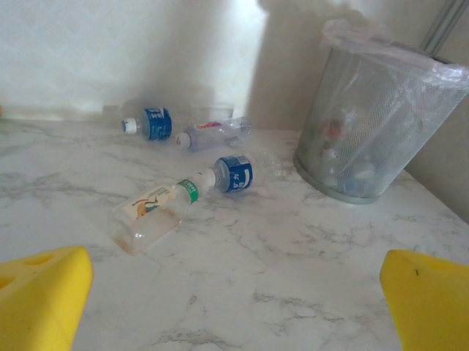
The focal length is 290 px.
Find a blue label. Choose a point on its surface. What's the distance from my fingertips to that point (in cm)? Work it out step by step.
Where the fingertips would meet: pixel (236, 263), depth: about 9.5 cm
Blue label: pixel (158, 116), depth: about 57.2 cm
Ahead = object depth - fingertip depth = 57.2 - 9.5 = 47.7 cm
Right of the fingertips: about -15.0 cm
Down from the fingertips: about -14.5 cm
Distance = sqrt(ahead^2 + right^2 + down^2) = sqrt(47.7^2 + (-15.0)^2 + (-14.5)^2) = 52.1 cm
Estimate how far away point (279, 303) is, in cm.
37.9
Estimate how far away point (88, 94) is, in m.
0.570
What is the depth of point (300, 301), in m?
0.388
